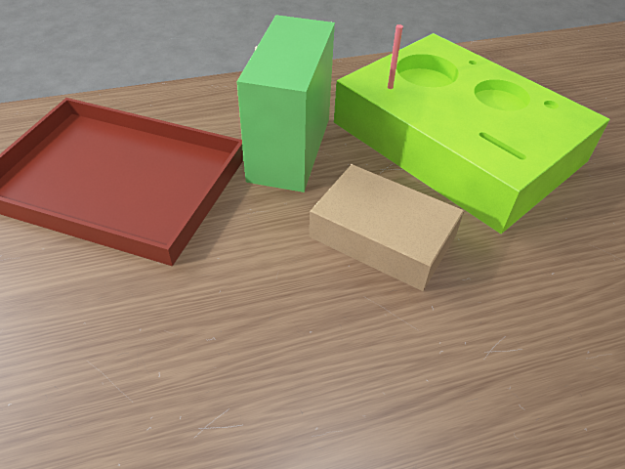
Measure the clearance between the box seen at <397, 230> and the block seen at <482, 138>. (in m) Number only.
0.025
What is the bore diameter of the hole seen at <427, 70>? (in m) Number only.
0.049
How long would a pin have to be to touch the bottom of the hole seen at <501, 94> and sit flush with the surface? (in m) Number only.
0.009
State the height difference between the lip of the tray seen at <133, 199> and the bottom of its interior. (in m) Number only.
0.013
